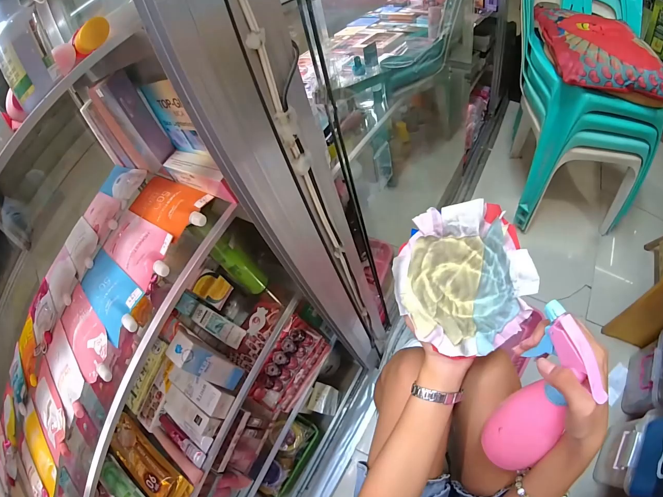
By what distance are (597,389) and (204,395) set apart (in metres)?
0.449

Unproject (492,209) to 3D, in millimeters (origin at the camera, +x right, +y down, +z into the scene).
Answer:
(162, -42, 294)

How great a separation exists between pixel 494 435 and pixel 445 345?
0.113m

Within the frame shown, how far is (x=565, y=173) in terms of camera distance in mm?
1000

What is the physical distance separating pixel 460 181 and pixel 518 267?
0.847 metres

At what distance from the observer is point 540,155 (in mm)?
667

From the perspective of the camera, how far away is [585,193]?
92.9 centimetres

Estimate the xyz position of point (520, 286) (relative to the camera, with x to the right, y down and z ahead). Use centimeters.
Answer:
(18.8, 3.7, 27.7)

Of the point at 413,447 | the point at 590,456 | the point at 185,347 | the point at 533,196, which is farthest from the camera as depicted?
the point at 533,196

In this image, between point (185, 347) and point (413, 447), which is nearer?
point (413, 447)

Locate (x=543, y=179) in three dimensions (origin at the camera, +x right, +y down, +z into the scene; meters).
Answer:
(0.556, -0.199, 0.704)

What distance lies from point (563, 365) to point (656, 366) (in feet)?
2.144

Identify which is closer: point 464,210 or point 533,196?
point 464,210

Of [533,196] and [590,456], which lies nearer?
[590,456]

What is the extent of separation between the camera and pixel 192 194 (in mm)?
330

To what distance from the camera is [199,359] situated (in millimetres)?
341

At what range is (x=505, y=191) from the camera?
1.045m

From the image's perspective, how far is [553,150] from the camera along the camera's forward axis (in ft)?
2.034

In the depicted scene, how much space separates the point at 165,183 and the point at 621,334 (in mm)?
1111

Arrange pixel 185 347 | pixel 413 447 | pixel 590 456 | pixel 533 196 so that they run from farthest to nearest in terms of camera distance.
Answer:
1. pixel 533 196
2. pixel 185 347
3. pixel 413 447
4. pixel 590 456

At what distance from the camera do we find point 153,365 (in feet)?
1.472

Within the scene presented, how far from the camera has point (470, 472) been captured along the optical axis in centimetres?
32.2

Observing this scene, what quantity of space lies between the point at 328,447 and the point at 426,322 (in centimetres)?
61.3
